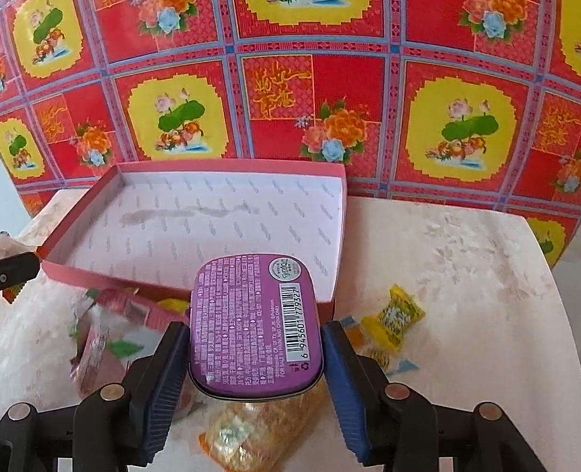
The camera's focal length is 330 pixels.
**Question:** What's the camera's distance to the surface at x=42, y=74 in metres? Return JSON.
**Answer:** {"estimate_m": 0.280}

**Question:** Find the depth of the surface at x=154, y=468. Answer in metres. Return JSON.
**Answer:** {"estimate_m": 0.148}

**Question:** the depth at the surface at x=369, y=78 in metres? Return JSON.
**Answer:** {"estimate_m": 0.265}

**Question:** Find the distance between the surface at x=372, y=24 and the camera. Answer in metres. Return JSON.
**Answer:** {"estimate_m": 0.230}

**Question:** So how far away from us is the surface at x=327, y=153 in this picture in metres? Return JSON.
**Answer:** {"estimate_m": 0.326}

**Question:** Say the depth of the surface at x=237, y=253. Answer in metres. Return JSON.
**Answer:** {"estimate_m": 0.284}

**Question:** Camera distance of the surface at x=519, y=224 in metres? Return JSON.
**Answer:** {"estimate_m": 0.296}

